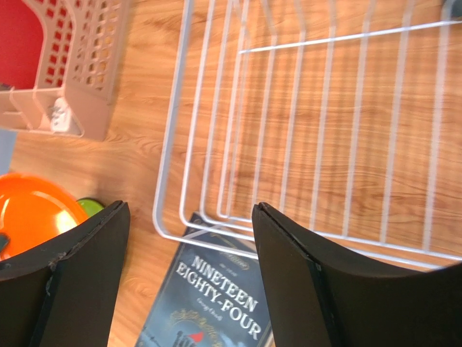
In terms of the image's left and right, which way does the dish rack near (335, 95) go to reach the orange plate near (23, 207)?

left

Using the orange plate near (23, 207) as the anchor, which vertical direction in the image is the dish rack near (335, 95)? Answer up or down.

up

